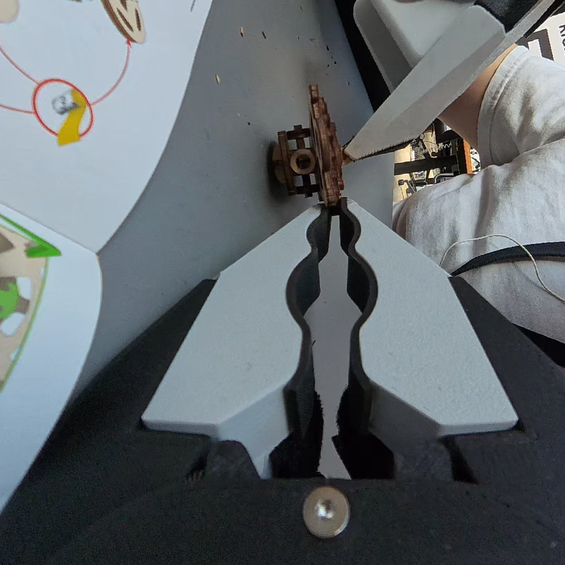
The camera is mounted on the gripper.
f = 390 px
Input: Less than 200mm between the lens and point (148, 335)?
Output: yes
Input: What distance is point (153, 241) from the camera at? (Unit: mm)
Output: ~97mm
Input: Which one is more distant from the lens: point (450, 363) or point (302, 175)?
Output: point (302, 175)
Input: What is the true 3D distance from point (450, 363) to point (148, 335)? (Unit: mm)
Output: ~61mm
Input: Range to point (530, 372)? (Unit: mm)
Output: ~68mm
